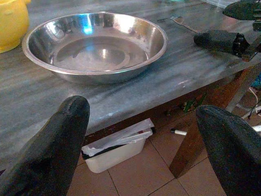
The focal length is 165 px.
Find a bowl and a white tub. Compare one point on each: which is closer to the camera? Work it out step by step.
Bowl: at (94, 42), depth ≈ 23.7 cm
White tub: at (116, 150), depth ≈ 67.4 cm
Depths: 23.7 < 67.4
Answer: bowl
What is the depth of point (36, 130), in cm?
13.4
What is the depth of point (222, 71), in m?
0.214
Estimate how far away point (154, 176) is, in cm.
78.1
